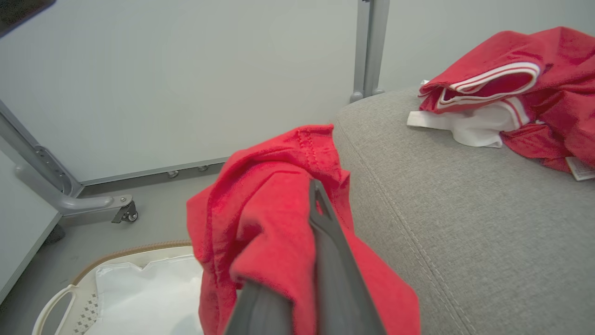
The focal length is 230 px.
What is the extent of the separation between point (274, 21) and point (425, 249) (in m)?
0.56

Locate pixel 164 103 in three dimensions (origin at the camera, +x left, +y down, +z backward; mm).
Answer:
(363, -176, -618)

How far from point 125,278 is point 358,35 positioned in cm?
77.2

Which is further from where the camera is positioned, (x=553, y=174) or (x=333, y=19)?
(x=333, y=19)

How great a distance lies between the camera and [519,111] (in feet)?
0.76

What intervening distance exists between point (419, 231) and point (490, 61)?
0.18 metres

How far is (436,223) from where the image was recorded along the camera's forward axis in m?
0.21

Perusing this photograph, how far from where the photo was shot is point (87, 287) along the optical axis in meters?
0.41

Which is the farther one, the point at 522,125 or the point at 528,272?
the point at 522,125

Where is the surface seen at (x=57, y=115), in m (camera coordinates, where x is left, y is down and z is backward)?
(0.652, -0.142, -0.591)

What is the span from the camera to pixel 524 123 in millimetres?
238

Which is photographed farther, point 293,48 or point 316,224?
point 293,48

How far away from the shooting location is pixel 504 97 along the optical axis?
213 mm

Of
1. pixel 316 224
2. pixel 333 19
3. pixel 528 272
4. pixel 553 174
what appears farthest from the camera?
pixel 333 19

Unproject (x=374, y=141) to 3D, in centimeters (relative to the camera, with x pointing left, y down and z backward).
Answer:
(-10.9, -3.6, -32.0)

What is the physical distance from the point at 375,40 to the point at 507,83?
0.48 m

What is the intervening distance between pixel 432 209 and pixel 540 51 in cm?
16.9

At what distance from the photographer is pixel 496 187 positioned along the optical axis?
216 millimetres

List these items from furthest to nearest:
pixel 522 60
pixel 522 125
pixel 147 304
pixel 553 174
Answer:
pixel 147 304 → pixel 522 125 → pixel 553 174 → pixel 522 60

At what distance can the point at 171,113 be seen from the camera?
641 mm

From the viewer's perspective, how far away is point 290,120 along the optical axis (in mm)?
710

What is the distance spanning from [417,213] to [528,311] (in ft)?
0.34

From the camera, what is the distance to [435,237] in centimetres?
20.8
